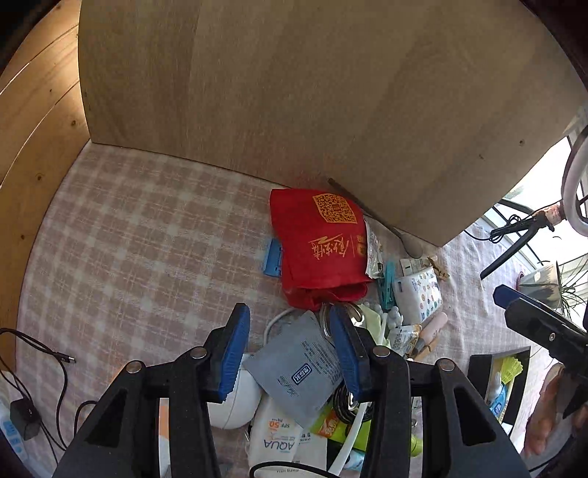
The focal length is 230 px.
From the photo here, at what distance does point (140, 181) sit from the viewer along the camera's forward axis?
8.83 inches

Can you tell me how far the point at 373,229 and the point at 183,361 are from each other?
26.8 cm

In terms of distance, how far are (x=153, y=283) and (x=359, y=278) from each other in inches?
8.07

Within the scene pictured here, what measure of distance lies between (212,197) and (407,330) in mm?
268

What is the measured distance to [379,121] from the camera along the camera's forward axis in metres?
0.195

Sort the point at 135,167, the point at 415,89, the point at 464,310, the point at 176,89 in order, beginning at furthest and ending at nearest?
the point at 464,310
the point at 135,167
the point at 176,89
the point at 415,89

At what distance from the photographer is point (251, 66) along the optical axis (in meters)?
0.170

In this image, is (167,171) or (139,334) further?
(167,171)

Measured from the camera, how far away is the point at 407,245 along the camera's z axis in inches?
11.47

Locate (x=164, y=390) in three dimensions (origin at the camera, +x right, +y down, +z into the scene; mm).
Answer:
(-46, 52, 61)

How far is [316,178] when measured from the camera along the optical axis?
277 millimetres

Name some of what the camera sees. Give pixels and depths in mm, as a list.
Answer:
- grey sachet (297, 371): 163 mm
- checked tablecloth (128, 228): 205 mm

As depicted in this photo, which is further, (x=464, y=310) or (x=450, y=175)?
(x=464, y=310)

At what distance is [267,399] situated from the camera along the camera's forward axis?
152mm

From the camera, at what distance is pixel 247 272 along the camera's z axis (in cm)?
22.6

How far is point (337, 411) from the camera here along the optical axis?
6.47 inches

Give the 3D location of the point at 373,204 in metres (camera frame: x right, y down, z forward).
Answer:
(0.112, -0.060, 0.288)

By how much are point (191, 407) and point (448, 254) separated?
1.302 feet
